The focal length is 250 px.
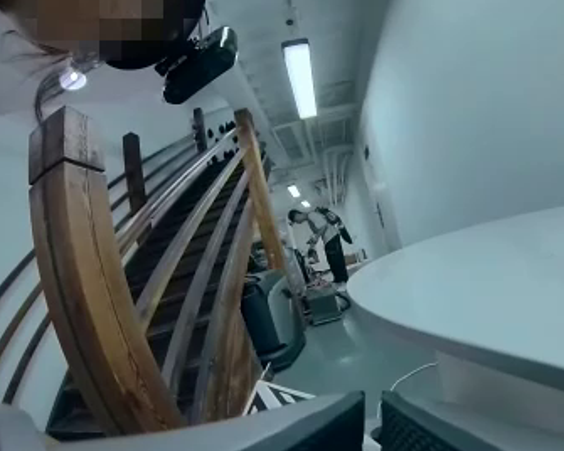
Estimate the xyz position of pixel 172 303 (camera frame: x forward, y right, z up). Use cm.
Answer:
(164.4, -72.7, -47.5)

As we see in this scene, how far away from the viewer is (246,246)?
85.42 inches

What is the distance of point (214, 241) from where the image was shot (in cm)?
142.0

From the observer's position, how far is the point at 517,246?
0.522 feet

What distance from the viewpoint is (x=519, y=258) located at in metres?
0.13

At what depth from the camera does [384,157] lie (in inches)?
93.14

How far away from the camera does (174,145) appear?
425.1 centimetres

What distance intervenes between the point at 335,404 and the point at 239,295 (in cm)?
172.8

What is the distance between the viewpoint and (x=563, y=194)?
1.382 feet

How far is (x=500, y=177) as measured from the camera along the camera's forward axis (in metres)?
0.71

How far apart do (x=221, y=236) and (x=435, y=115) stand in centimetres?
135.0

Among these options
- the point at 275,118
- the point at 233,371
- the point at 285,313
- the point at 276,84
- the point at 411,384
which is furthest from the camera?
the point at 275,118

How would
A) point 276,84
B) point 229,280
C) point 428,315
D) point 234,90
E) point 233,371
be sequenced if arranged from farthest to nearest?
point 276,84 → point 234,90 → point 229,280 → point 233,371 → point 428,315

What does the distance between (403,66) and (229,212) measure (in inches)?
57.24

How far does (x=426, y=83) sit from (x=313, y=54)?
5.240 ft

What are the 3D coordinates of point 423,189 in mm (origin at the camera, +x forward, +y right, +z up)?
(1560, 946, 282)

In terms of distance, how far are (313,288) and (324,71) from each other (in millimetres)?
2384

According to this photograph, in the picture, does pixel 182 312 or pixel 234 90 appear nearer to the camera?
pixel 182 312

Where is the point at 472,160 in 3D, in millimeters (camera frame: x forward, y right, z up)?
(893, 797, 323)

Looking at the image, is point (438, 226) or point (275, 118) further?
point (275, 118)

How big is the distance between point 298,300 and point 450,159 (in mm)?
1961

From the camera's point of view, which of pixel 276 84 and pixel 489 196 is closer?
pixel 489 196

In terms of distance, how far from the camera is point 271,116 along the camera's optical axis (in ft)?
11.34
